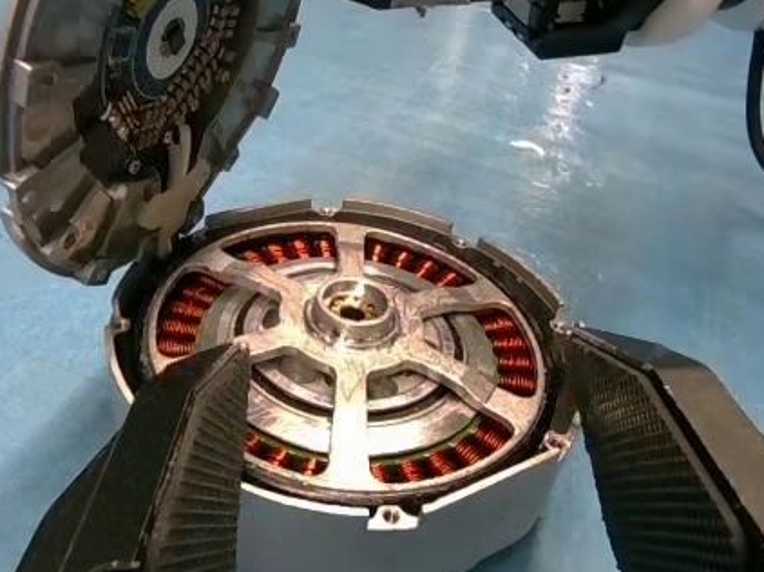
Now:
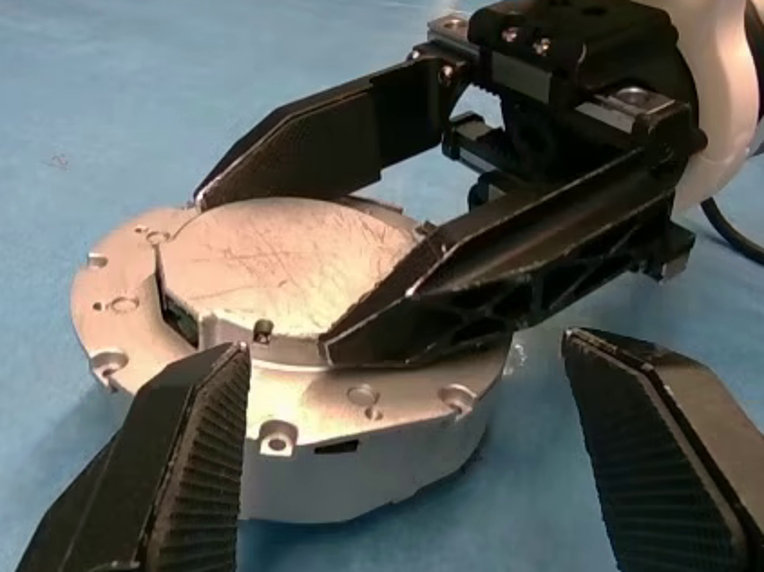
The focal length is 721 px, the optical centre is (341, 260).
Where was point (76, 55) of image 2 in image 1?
hidden
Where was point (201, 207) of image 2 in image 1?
moved
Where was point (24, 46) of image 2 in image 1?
hidden
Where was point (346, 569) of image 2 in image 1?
out of view
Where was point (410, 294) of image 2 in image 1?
moved
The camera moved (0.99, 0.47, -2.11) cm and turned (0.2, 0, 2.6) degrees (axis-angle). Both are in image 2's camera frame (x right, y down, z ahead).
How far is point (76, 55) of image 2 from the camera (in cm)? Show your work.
Same point in image 1: hidden, so can't triangulate
Depth ≈ 33.1 cm
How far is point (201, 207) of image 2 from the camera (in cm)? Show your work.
Same point in image 1: it moved, so can't triangulate
Depth ≈ 16.4 cm
